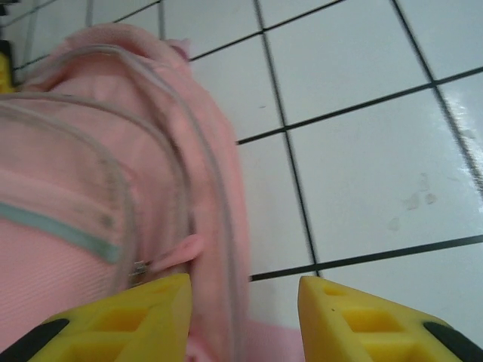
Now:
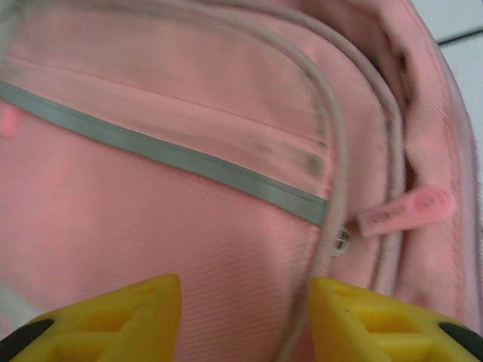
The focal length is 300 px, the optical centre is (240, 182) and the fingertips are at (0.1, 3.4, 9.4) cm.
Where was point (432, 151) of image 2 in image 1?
[201, 211]
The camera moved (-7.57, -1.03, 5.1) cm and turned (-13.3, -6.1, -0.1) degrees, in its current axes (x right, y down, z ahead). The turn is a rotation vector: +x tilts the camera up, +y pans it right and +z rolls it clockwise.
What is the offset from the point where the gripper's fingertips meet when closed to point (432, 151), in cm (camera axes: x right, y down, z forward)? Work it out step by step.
In image 1: (201, 211)
Lens distortion: small
Without the rotation = (201, 211) rotated by (13.3, 6.1, 0.1) degrees = (233, 141)
Disparity in x = 233 − 432 = -199 px
Pixels from centre = 233 − 240 = -7 px
Depth = (focal length × move right − pixels from centre × move ahead) / disparity = (300 × (-7.57) − (-7) × 5.1) / (-199) = (-2271 − (-35.7)) / (-199) = -2235.3 / (-199) = 11.2 cm
Right of the camera = (x − centre x) × depth / focal length = (432 − 240) × 11.2 / 300 = 7.2 cm
Down from the camera = (y − centre y) × depth / focal length = (151 − 182) × 11.2 / 300 = -1.2 cm
Offset = (right, down, depth) − fingertips = (7.2, -1.2, 11.2) − (0.1, 3.4, 9.4) = (7.1, -4.6, 1.8) cm
Would closing now pinch that exact spot? no
